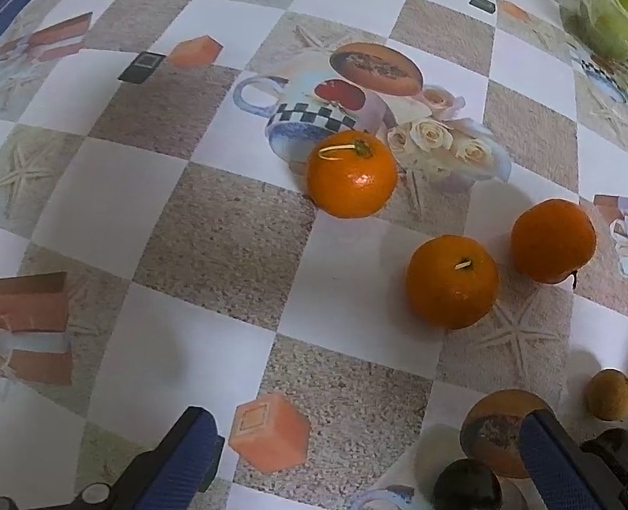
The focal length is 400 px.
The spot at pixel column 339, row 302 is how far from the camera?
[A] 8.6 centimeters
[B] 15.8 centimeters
B
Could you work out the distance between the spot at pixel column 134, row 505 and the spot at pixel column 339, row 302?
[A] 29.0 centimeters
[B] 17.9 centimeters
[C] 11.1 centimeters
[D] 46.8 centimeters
C
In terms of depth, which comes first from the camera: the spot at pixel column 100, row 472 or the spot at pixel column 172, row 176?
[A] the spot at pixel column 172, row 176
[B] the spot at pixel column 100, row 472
B
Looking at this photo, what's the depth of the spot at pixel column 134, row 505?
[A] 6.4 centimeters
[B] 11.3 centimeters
A
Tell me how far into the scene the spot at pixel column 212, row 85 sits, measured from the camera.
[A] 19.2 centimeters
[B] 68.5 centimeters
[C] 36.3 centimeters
A
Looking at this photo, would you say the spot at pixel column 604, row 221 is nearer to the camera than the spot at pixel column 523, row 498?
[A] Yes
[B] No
B
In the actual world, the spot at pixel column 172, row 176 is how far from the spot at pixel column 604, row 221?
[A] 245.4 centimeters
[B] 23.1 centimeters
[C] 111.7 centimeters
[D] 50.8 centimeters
B
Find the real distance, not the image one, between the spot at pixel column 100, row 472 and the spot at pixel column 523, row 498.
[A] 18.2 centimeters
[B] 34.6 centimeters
A
